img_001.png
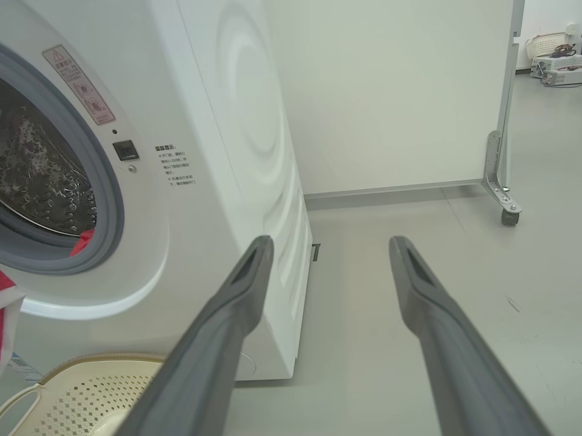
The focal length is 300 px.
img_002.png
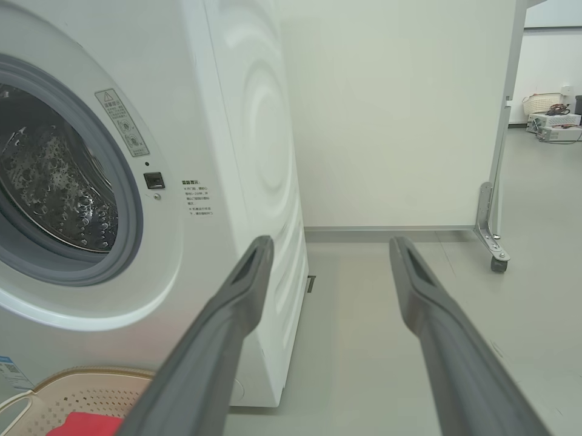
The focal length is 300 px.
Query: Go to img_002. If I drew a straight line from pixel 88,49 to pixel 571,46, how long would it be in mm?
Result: 4040
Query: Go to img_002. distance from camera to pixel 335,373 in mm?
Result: 618
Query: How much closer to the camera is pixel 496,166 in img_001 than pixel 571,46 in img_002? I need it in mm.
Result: 1773
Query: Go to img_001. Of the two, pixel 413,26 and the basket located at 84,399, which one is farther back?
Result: pixel 413,26
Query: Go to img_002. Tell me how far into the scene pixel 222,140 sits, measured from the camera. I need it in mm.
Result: 370
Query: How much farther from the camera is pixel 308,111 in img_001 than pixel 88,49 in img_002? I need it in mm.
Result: 559
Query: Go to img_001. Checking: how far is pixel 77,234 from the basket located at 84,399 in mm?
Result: 301
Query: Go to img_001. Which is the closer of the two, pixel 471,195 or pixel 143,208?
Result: pixel 143,208
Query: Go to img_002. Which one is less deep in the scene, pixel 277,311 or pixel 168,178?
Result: pixel 168,178
